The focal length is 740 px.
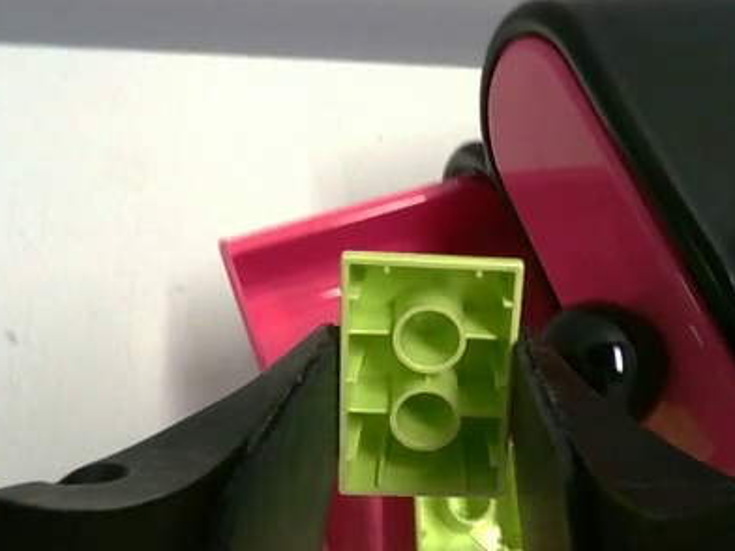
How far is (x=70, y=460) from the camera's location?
0.933ft

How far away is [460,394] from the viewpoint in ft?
0.443

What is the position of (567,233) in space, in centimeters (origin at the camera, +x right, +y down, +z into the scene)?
(5.0, -1.1, 18.0)

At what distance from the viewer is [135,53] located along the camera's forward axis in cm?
38.3

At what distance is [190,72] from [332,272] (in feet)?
0.627

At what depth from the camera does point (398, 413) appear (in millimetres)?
134

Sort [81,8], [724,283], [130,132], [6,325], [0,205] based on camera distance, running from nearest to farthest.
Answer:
[724,283] < [6,325] < [0,205] < [130,132] < [81,8]

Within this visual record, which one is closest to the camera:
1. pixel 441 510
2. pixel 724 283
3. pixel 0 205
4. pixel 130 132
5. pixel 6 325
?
pixel 724 283

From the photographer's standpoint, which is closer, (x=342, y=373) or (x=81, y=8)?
(x=342, y=373)

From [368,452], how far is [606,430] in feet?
0.191

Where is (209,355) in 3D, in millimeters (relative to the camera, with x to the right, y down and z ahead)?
(-64, 32, 310)

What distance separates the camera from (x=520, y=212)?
0.672 feet

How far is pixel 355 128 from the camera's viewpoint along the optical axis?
0.377 meters

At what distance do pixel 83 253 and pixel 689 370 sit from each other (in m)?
0.260

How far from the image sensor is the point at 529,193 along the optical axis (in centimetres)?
19.6

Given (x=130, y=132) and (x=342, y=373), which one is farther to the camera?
(x=130, y=132)

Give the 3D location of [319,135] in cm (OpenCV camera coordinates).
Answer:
(-2.3, -7.0, 37.2)

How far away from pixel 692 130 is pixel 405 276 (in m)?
0.074

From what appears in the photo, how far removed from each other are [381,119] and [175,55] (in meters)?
0.109

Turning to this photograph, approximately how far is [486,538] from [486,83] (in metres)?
0.127

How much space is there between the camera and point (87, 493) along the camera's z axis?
0.221 feet

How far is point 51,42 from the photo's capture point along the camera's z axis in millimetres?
412
